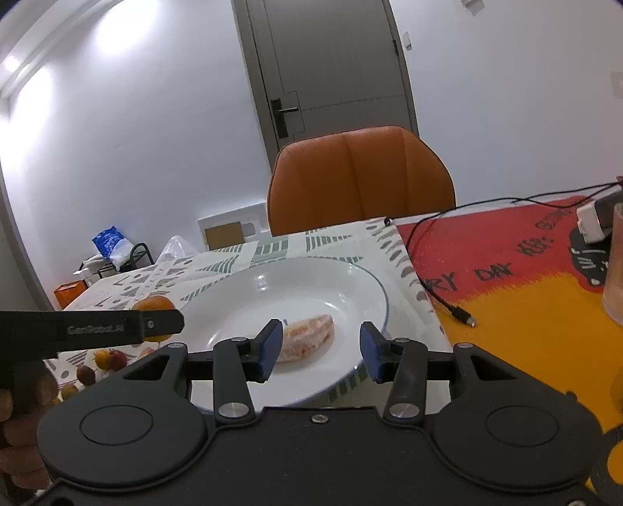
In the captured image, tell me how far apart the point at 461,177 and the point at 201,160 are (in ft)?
4.765

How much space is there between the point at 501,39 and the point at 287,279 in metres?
0.928

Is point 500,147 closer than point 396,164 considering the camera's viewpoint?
No

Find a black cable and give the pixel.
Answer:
[440,300]

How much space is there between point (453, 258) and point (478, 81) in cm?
87.5

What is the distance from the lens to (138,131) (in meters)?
1.492

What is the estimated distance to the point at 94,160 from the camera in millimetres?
1538

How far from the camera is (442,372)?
0.084 meters

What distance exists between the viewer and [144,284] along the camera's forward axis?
1.519 feet

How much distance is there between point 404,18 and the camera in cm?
112.4

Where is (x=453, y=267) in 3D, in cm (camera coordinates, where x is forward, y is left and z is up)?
(32.7, -16.3, -1.3)

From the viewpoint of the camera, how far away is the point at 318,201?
0.726m

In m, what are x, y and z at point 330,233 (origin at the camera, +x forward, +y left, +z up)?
(0.485, -0.017, 0.039)

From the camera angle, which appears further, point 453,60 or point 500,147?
point 453,60

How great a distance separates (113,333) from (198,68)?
1819mm

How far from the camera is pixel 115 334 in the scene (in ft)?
0.375

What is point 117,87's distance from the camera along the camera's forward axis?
134.1 centimetres

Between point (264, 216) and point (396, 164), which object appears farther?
point (264, 216)
